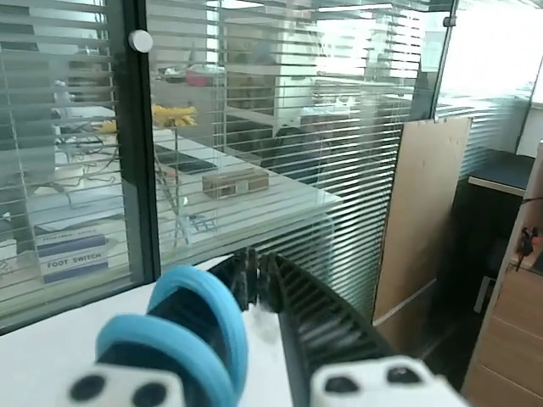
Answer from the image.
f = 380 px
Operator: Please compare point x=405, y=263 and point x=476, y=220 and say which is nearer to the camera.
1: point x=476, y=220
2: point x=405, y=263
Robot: 2
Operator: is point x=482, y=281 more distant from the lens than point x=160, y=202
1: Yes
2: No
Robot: 1
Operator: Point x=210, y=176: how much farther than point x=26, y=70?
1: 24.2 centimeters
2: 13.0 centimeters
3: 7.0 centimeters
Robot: 1
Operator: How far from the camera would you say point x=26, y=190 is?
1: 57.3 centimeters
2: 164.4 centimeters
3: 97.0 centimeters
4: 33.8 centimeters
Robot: 1
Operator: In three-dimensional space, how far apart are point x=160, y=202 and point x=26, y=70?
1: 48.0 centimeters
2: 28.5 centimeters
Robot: 2
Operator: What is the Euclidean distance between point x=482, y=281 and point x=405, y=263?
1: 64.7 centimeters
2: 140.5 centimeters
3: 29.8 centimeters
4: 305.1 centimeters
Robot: 1
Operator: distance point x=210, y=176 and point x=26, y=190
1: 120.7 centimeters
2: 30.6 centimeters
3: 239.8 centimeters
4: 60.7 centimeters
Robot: 2
